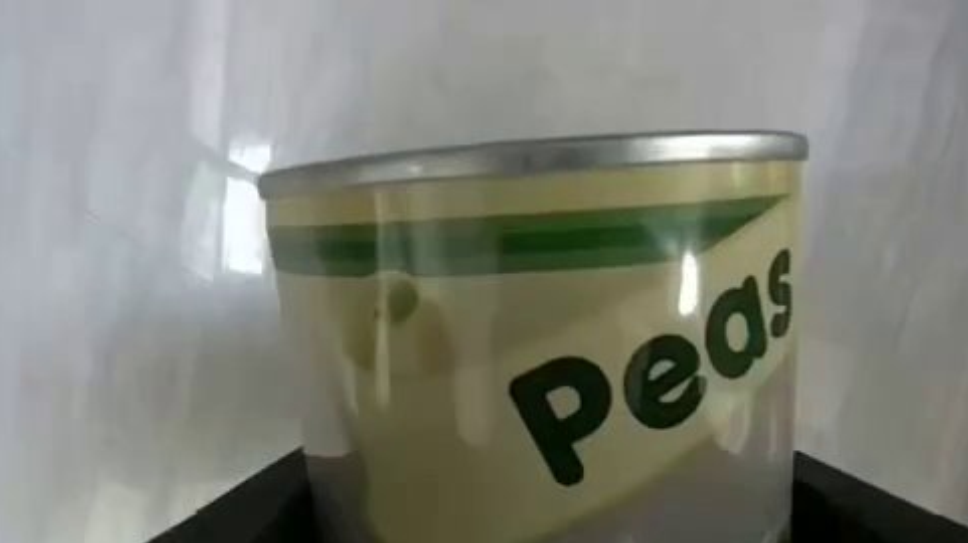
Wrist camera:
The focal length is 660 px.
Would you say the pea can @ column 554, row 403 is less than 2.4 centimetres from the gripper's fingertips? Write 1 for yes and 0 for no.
0
